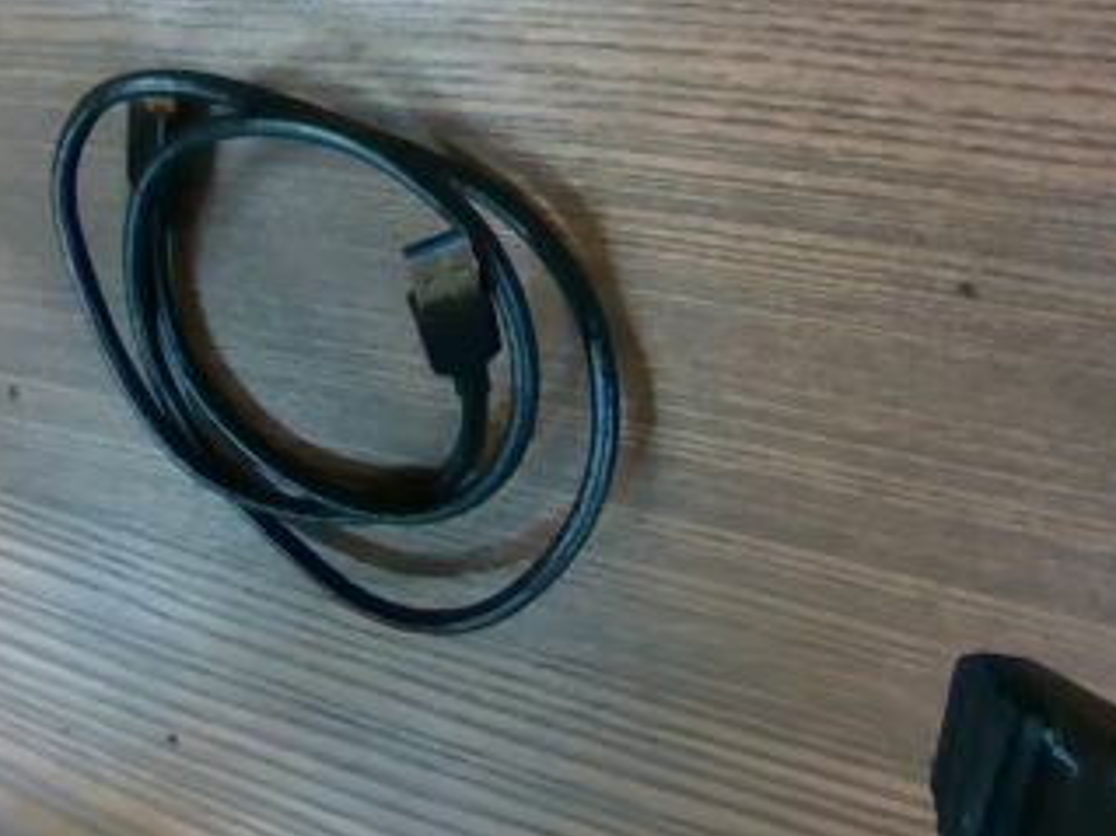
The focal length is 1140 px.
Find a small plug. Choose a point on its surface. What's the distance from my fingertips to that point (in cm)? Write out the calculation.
Where the fingertips would meet: pixel (419, 708), depth: about 9.5 cm
Small plug: pixel (453, 309), depth: about 21.1 cm
Ahead = object depth - fingertip depth = 21.1 - 9.5 = 11.6 cm
Right of the fingertips: about 0.6 cm
Down from the fingertips: about -3.1 cm
Distance = sqrt(ahead^2 + right^2 + down^2) = sqrt(11.6^2 + 0.6^2 + (-3.1)^2) = 12.0 cm
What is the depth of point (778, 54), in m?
0.201
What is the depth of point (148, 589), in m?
0.309
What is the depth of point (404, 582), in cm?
27.1
